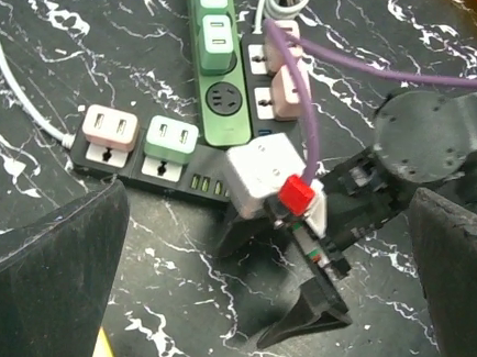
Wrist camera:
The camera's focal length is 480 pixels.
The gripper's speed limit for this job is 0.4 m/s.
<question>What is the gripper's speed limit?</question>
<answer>The gripper's speed limit is 0.4 m/s.</answer>
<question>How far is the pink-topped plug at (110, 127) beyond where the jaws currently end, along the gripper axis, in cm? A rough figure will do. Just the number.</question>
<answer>17</answer>
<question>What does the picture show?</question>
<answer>A robot gripper and power strips with pink and green plugs sit on a dark marbled surface, seen between the jaws of another gripper.</answer>
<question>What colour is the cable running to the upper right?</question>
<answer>Purple.</answer>
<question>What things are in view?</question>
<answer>Power strips, pink and green plugs, cables, a black robot gripper and a dark marbled surface.</answer>
